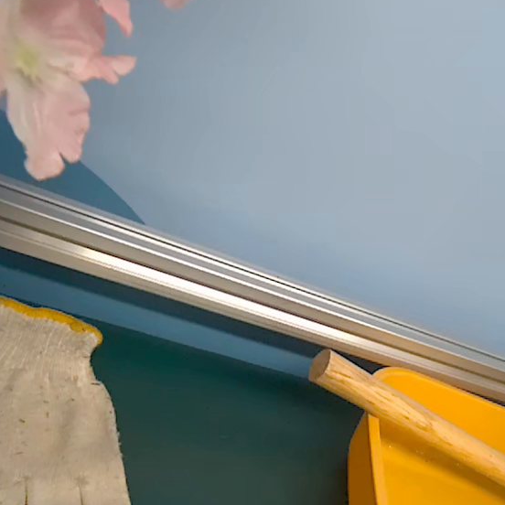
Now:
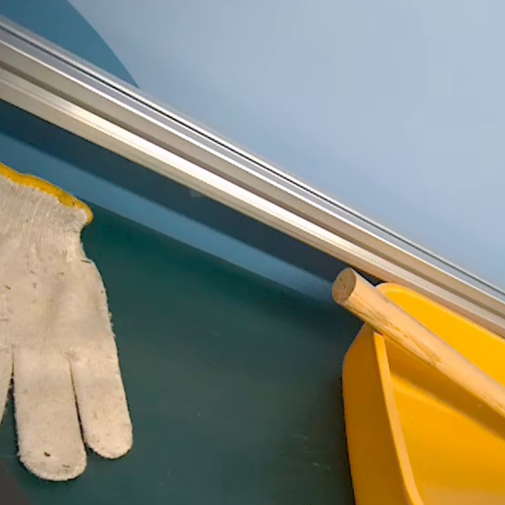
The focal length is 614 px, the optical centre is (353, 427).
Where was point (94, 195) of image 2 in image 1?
[108, 315]
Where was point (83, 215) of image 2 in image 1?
[93, 339]
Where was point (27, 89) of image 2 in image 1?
[37, 239]
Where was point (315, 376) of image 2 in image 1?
[323, 463]
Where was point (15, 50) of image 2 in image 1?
[23, 209]
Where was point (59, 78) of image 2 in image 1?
[65, 227]
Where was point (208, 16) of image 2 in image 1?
[195, 146]
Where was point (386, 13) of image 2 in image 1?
[361, 121]
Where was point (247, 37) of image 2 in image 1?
[233, 159]
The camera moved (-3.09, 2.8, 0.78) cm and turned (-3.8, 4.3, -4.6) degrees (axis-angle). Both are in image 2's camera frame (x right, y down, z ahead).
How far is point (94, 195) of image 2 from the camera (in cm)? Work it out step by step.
Same point in image 1: (108, 315)
Lens distortion: small, but non-square pixels can throw off triangulation
Depth by eye ≈ 43.4 cm
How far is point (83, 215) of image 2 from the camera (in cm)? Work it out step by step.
Same point in image 1: (93, 339)
Lens distortion: small, but non-square pixels can throw off triangulation
Depth by eye ≈ 39.2 cm
